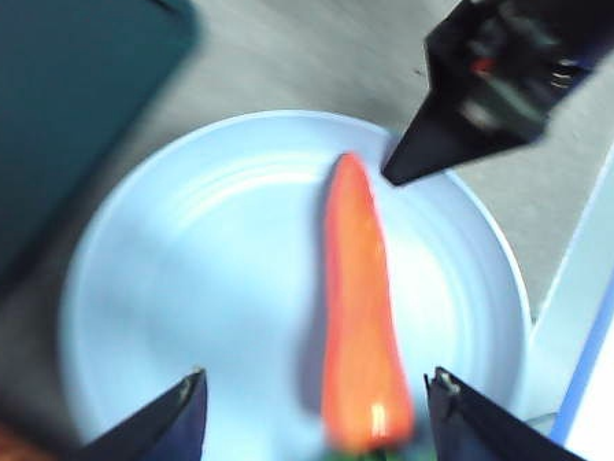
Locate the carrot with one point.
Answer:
column 361, row 317
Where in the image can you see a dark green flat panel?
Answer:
column 7, row 114
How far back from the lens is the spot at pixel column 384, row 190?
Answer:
Approximately 13.4 in
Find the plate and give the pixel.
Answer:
column 185, row 277
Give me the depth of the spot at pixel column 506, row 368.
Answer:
Approximately 12.3 in
